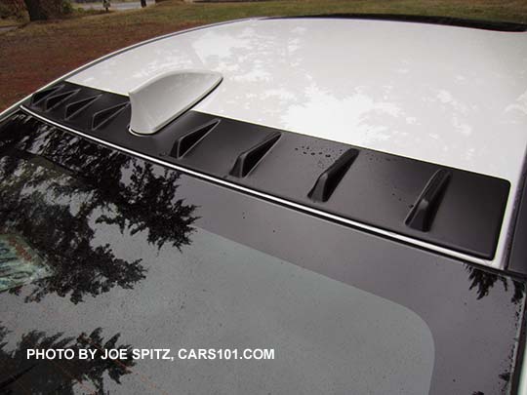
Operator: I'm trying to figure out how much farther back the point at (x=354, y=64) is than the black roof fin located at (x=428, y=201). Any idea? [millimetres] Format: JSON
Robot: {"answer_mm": 273}
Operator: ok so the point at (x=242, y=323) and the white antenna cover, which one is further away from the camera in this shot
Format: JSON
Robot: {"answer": "white antenna cover"}
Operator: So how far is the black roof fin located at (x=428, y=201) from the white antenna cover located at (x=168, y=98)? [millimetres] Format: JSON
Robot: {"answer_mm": 423}
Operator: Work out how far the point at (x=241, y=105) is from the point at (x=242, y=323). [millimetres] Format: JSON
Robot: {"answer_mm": 327}
